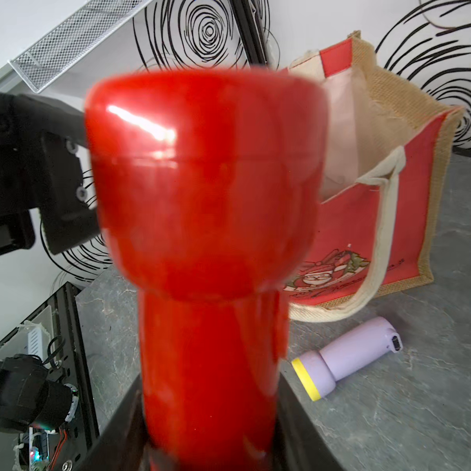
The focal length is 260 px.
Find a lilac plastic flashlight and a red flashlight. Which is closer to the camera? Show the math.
Lilac plastic flashlight: at (324, 367), depth: about 29.9 cm
Red flashlight: at (208, 143), depth: about 4.5 cm
Compare the depths: 4.5 < 29.9
Answer: red flashlight
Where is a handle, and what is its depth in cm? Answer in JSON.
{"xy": [381, 177], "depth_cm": 18.8}
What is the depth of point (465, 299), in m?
0.311
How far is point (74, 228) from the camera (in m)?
0.124
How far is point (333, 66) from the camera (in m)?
0.319
